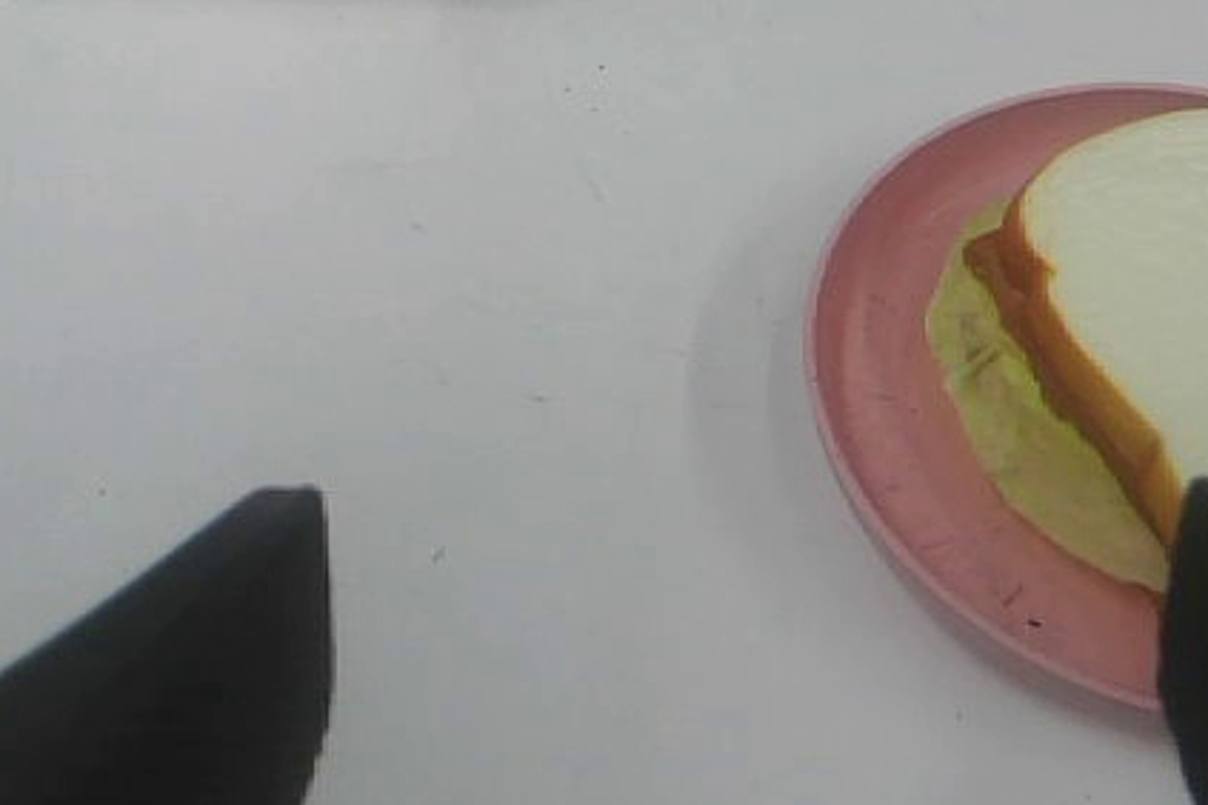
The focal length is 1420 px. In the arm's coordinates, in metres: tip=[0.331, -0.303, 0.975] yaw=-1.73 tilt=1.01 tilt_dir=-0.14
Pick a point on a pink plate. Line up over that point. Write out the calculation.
Pink plate: pixel (878, 415)
Where the gripper would land: below the picture
Gap right in the picture ≈ 0.037 m
Gap up in the picture ≈ 0.150 m
Picture right, in the arm's axes = (cos(yaw), sin(yaw)) = (cos(-1.73), sin(-1.73)) = (-0.159, -0.987)
Picture up, in the arm's axes = (-sin(yaw), cos(yaw)) = (0.987, -0.159)
Move = gap right × picture right + gap up × picture up = 0.037 × (-0.159, -0.987) + 0.150 × (0.987, -0.159) = (0.142, -0.060) m
Target = tip + move = (0.331, -0.303) + (0.142, -0.060) = (0.473, -0.363) m
Length of the move = √(0.142² + (-0.060)²) = 0.154 m
Already lined up (within 0.02 m)? 0.154 ≥ 0.02, so no
